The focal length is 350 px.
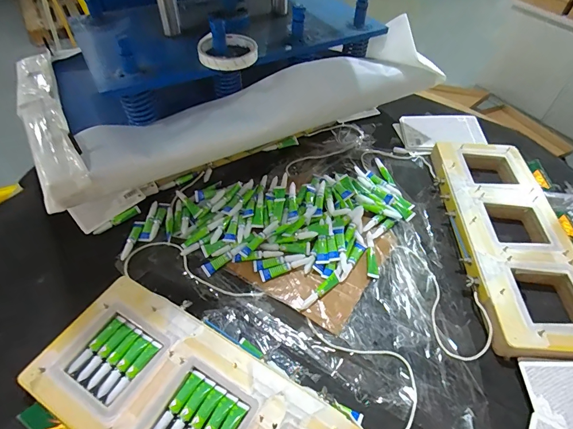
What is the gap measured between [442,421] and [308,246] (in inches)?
11.52

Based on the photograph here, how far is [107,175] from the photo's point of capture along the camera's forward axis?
1.549 feet

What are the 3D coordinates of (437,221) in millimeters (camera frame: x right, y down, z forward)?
(276, 12, 636)

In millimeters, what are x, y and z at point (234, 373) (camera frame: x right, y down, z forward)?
(-64, 195, 427)

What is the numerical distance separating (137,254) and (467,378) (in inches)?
20.38

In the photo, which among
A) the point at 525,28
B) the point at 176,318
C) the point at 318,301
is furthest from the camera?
the point at 525,28

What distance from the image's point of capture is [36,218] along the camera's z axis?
588mm

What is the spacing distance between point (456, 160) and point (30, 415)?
2.520 feet

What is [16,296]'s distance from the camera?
1.706ft

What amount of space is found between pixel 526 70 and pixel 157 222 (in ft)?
7.83

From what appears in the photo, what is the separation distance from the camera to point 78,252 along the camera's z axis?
1.856ft

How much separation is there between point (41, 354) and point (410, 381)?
47.0 cm

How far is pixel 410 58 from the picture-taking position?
0.65 meters

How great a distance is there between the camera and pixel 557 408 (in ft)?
1.41

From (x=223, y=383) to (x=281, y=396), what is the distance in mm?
73

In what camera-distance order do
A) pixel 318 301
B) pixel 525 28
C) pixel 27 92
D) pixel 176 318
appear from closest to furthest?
pixel 176 318
pixel 318 301
pixel 27 92
pixel 525 28

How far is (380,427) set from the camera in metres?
0.42

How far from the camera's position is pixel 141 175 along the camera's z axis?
502 mm

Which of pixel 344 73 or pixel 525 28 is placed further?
pixel 525 28

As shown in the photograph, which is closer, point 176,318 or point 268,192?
point 176,318

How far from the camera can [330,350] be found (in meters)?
0.48

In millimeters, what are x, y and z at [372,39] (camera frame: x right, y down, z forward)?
(155, -315, 625)
